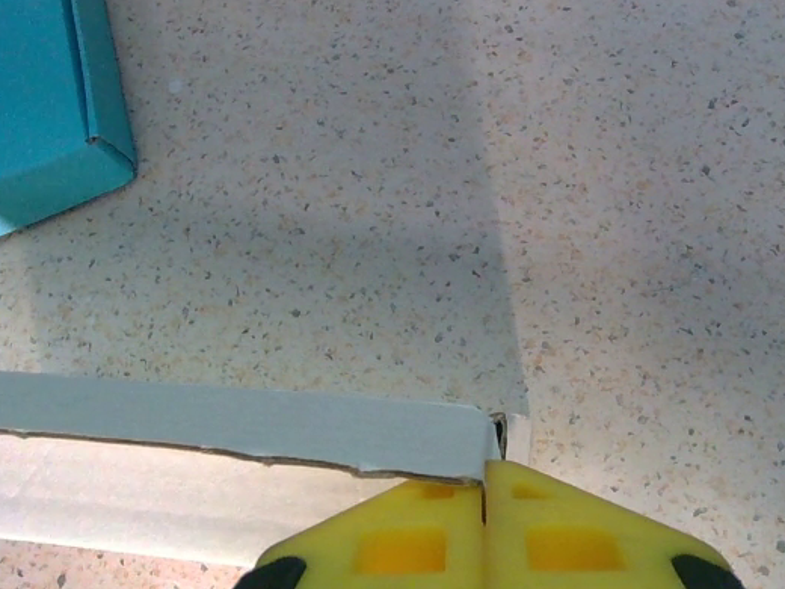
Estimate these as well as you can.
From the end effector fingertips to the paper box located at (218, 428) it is 4.3 cm.
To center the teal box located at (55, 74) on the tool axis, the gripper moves 19.3 cm left and 3.7 cm up.
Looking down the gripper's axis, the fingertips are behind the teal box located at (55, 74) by 20.7 cm.
